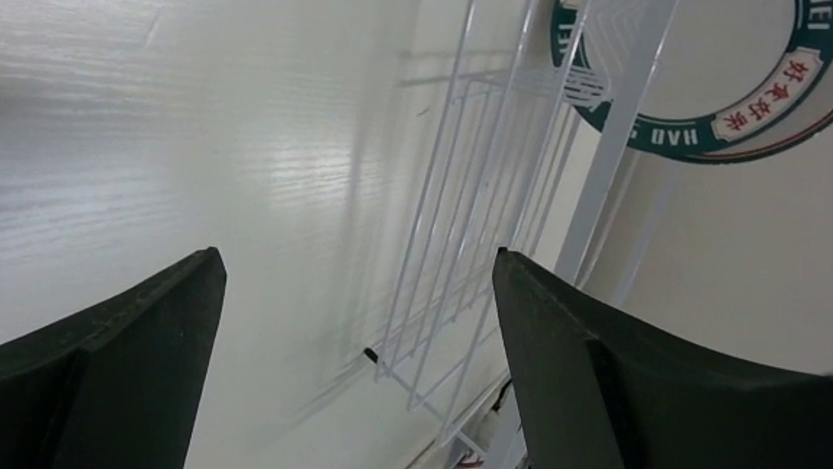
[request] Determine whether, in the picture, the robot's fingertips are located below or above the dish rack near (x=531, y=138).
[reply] Below
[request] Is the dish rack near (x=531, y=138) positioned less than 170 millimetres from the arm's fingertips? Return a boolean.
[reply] False
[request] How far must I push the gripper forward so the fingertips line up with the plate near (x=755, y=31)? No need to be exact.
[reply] Around 27 centimetres
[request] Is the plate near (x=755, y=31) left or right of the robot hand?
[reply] Right
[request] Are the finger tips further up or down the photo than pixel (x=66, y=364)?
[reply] Up
